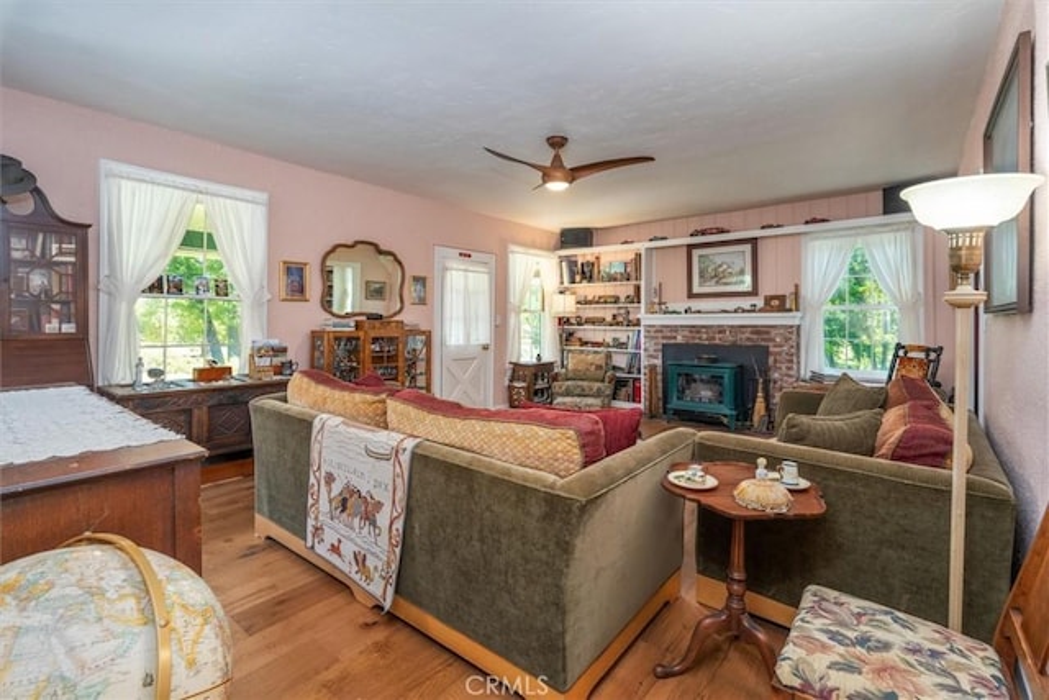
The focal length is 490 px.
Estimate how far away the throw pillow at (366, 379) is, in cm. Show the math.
Opposite edges: (351, 381), (385, 381)
Actual size ≈ 19.2 cm
Size in pixels = 385 - 351 = 34 px
Depth = focal length * actual size / size in pixels = 490 * 19.2 / 34 = 276.7 cm
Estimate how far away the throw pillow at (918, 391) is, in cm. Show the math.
Opposite edges: (885, 406), (944, 402)
Actual size ≈ 31.1 cm
Size in pixels = sqrt((944 - 885)^2 + (406 - 402)^2) = 59 px
Depth = focal length * actual size / size in pixels = 490 * 31.1 / 59 = 258.3 cm
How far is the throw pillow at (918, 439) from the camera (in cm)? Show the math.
Opposite edges: (876, 435), (953, 435)
Actual size ≈ 28.1 cm
Size in pixels = 953 - 876 = 77 px
Depth = focal length * actual size / size in pixels = 490 * 28.1 / 77 = 178.8 cm
